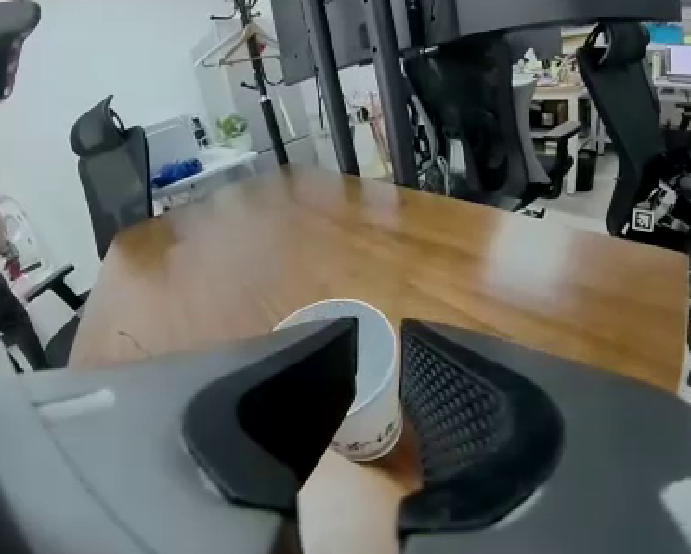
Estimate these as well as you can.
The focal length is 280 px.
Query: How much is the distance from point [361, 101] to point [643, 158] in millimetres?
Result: 1527 millimeters.
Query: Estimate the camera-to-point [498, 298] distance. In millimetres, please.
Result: 237 millimeters.
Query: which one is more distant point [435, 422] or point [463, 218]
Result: Point [463, 218].
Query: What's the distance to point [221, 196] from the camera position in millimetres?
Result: 742 millimeters.
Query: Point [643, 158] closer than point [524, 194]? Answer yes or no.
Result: Yes.
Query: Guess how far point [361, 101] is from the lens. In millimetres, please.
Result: 1514 millimeters.
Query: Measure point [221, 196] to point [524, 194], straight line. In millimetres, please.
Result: 977 millimeters.
